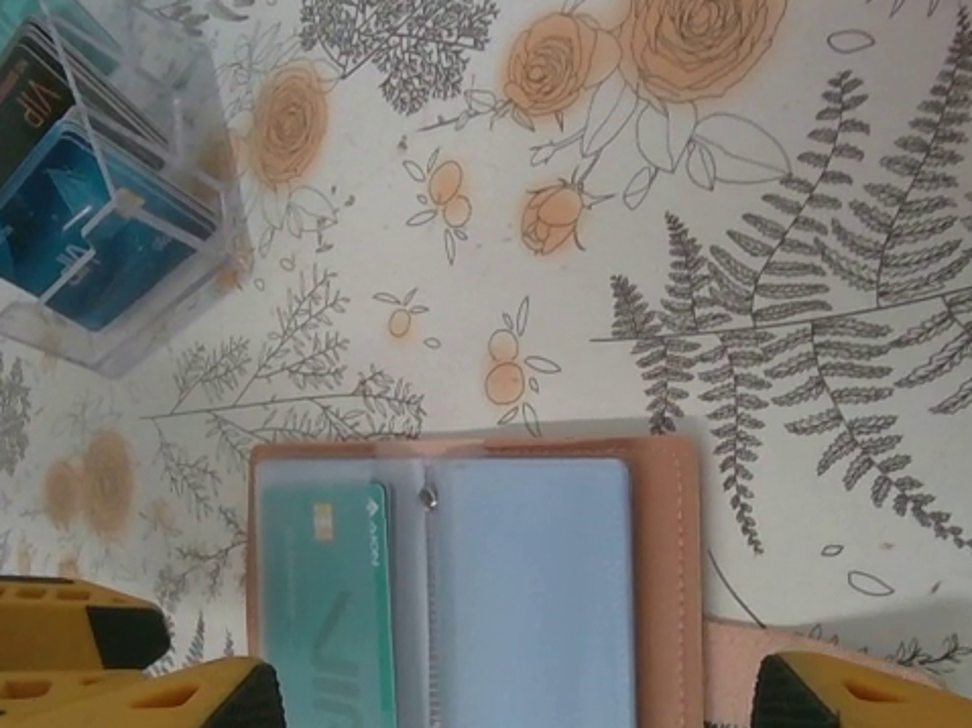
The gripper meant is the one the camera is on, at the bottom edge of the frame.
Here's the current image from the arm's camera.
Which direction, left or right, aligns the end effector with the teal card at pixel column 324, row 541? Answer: left
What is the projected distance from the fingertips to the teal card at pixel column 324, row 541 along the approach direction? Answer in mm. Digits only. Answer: 125
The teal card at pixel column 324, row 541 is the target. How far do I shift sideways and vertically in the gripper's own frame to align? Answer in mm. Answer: left by 57, down by 69
